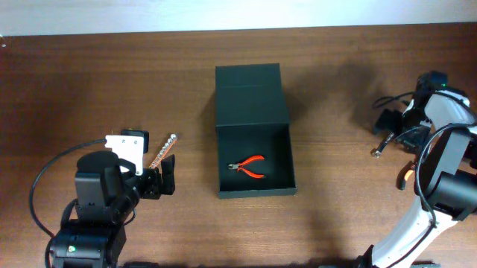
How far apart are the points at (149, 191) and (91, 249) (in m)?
0.179
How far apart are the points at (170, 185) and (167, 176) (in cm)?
2.1
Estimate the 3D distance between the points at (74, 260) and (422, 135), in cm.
81.5
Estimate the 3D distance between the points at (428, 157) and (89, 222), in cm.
54.6
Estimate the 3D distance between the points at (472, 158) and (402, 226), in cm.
16.7
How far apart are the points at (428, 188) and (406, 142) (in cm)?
36.2
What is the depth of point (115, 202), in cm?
52.7
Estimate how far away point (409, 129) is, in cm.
82.2
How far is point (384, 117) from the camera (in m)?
0.902
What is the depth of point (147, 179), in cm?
60.3
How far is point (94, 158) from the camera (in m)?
0.498
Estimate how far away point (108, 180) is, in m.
0.490
